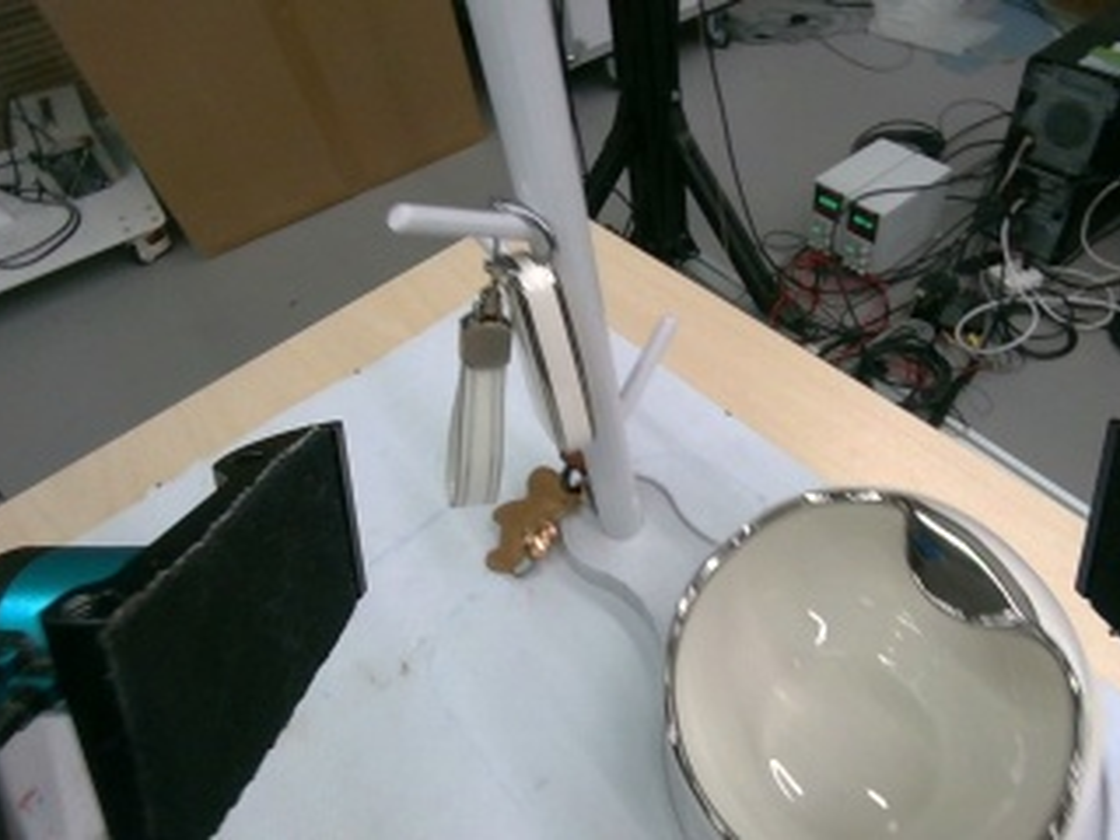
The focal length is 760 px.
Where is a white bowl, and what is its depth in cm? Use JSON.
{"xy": [880, 708], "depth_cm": 27.6}
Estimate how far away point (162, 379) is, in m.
1.46
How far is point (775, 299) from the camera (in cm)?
136.4
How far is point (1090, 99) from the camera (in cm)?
120.8
